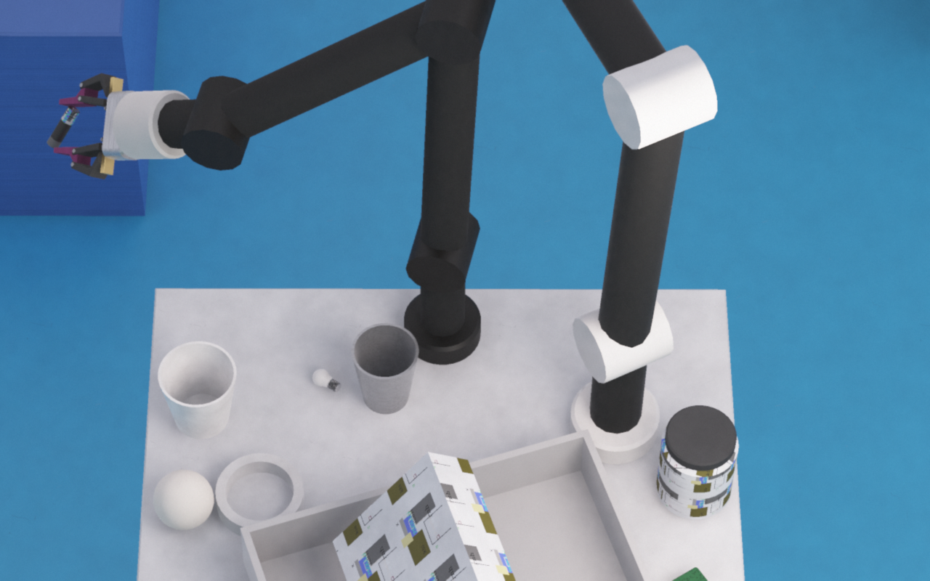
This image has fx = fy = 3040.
Input: How far from the cup seen at (385, 366) is the bulb seen at (325, 380)? Use cm. Digits only.
Output: 7
Input: For this image, determine the depth of the bulb seen at (325, 380). Use cm. Digits only.
Output: 347
Input: Could you check which is nearer to the camera, the cup seen at (385, 366) or the spot at pixel (804, 254)?
Output: cup seen at (385, 366)
Input: At what distance from the camera does the battery seen at (63, 126) appear? Use cm. Digits only.
Output: 335
Input: Between the battery seen at (63, 126) and the spot at pixel (324, 450), how far is it? Use cm. Digits only.
Output: 47
Input: Which is farther away in this picture, the spot at pixel (604, 406) or the spot at pixel (580, 283)?
Output: spot at pixel (580, 283)
